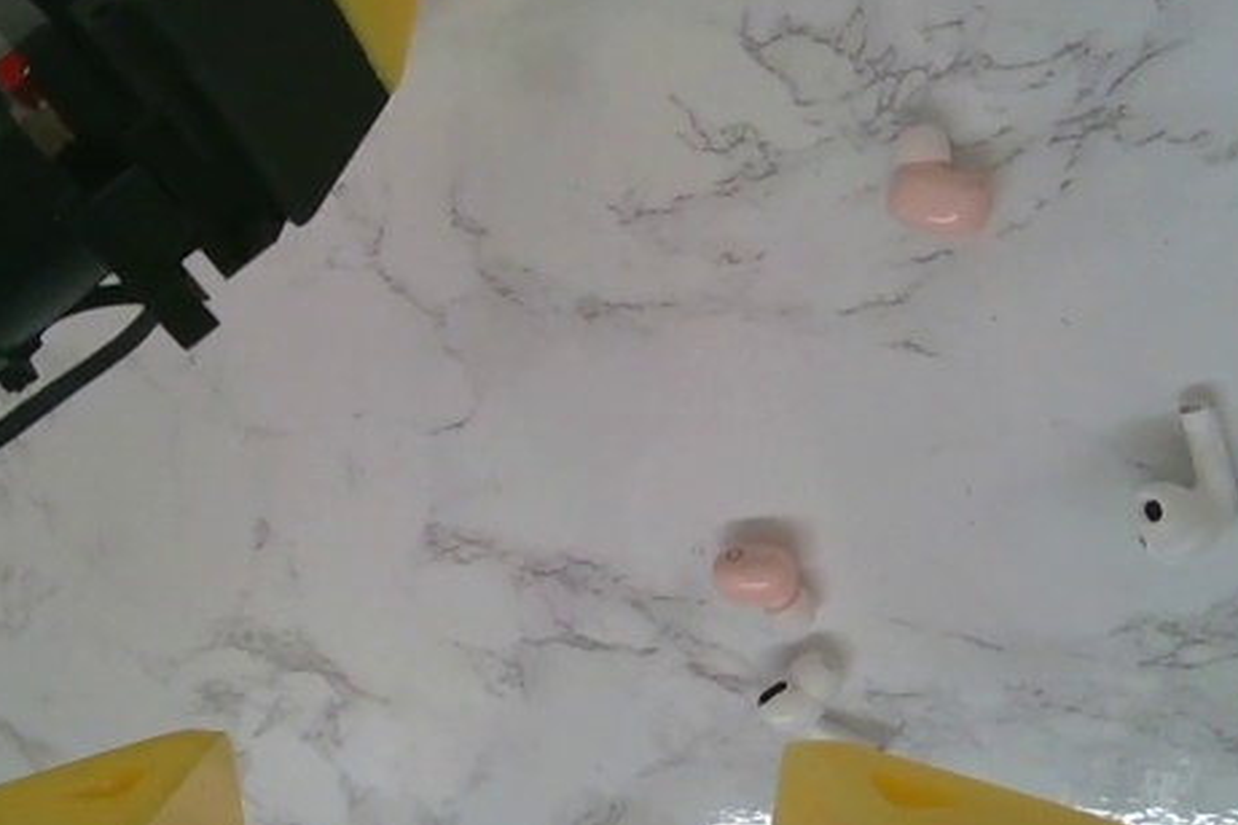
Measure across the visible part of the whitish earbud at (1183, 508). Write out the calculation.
Actual size ≈ 2.9 cm
Edge pixels: (1158, 558), (1223, 432)
Apparent size = √((1223 - 1158)² + (558 - 432)²) = 142 px
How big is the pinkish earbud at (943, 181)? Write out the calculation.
Actual size ≈ 2.0 cm
Edge pixels: (895, 173), (990, 190)
Apparent size = √((990 - 895)² + (190 - 173)²) = 97 px
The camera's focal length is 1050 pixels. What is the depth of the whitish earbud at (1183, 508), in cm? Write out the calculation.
Distance = focal length · actual size / apparent size = 1050 · 2.9 / 142 = 21.4 cm
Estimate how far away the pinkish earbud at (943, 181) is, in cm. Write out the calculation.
Distance = focal length · actual size / apparent size = 1050 · 2.0 / 97 = 21.6 cm
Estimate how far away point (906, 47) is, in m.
0.236
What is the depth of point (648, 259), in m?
0.282
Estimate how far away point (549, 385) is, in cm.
30.7
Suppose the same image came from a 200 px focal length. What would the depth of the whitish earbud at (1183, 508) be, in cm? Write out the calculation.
Distance = focal length · actual size / apparent size = 200 · 2.9 / 142 = 4.1 cm
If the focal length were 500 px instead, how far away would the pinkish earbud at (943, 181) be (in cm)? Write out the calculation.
Distance = focal length · actual size / apparent size = 500 · 2.0 / 97 = 10.3 cm
